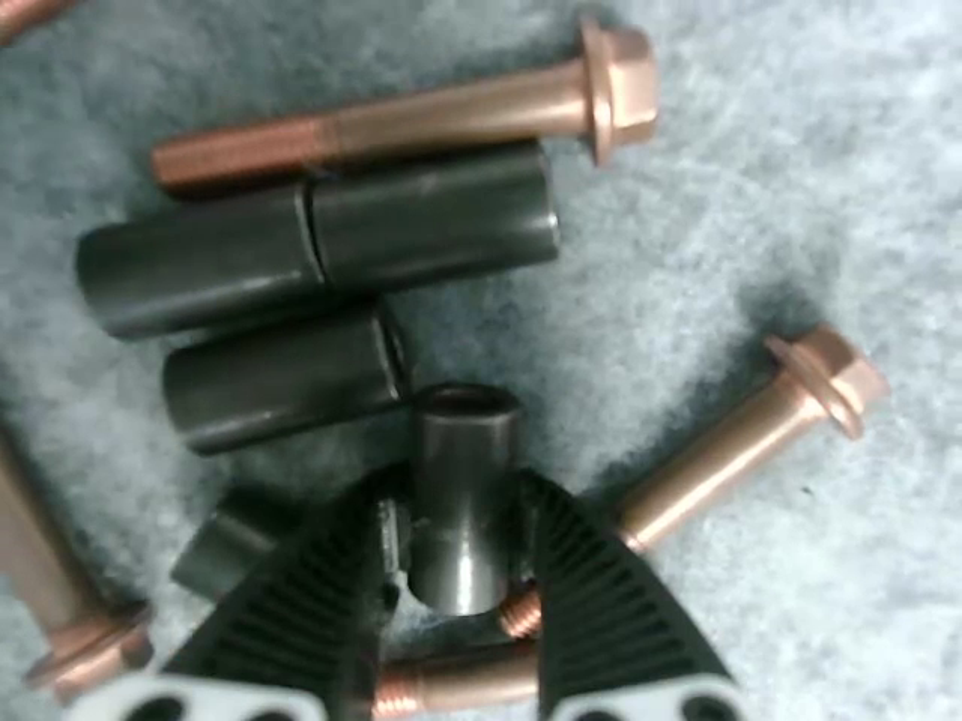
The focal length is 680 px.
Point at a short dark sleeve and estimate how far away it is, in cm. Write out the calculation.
Pixel: (463, 481)
Edge pixels: (467, 383), (467, 615)
Span in the image = 615 − 383 = 232 px
Physical span ≈ 3.6 cm
Depth = focal length × physical span / span in the image = 680 × 3.6 / 232 = 10.6 cm
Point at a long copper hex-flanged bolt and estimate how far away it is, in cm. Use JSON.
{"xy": [408, 122], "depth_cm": 9.4}
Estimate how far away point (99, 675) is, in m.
0.113
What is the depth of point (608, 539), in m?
0.097
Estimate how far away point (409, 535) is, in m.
0.105
